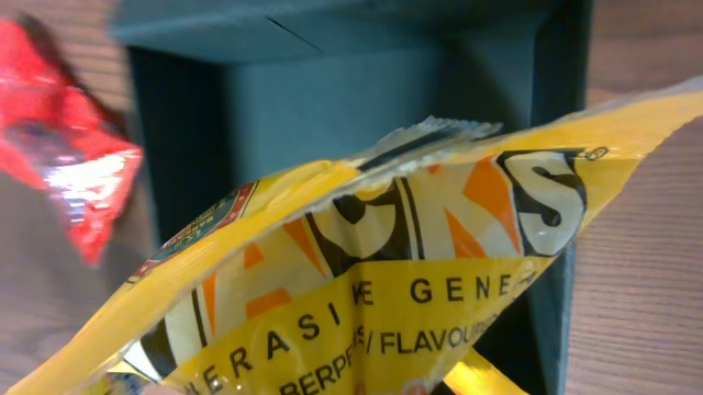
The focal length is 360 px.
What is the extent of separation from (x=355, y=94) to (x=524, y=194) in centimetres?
16.6

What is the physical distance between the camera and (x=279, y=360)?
2.49 inches

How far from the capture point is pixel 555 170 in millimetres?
67

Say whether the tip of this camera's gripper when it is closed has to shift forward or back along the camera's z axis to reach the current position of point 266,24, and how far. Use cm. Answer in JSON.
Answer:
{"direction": "forward", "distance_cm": 6.2}

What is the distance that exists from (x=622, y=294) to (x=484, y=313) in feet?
0.645

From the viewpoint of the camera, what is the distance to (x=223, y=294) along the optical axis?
6.2 centimetres

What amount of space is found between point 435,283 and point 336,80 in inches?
7.01

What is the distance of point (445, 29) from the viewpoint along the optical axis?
0.180 meters

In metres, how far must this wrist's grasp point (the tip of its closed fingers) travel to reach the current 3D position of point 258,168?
0.170

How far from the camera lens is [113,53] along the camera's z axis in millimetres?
258

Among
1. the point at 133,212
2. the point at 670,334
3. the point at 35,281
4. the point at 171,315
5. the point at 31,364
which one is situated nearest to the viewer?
the point at 171,315

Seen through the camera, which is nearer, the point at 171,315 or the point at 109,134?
the point at 171,315

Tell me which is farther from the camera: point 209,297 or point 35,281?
point 35,281

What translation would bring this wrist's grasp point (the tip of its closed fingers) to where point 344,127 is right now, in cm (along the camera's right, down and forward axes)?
(-0.2, -7.7, 12.9)

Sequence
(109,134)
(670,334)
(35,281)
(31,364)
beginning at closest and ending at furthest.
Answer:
(670,334) → (109,134) → (35,281) → (31,364)

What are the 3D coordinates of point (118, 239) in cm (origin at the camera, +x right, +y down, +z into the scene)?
(-19.2, 3.7, 29.5)

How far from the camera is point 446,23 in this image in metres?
0.172

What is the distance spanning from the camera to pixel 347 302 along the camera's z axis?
2.52 inches

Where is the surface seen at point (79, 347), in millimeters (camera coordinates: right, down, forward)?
(-47, 27, 62)

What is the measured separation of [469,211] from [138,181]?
28.1 cm

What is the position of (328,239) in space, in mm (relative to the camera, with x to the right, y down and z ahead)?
(-3, 8, 64)

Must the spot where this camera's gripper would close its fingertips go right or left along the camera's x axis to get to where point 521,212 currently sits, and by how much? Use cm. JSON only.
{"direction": "right", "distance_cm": 3.2}

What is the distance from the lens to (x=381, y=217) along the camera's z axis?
65mm

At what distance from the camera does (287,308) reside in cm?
6.3

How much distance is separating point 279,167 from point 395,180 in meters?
0.182

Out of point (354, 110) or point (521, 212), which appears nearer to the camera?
point (521, 212)
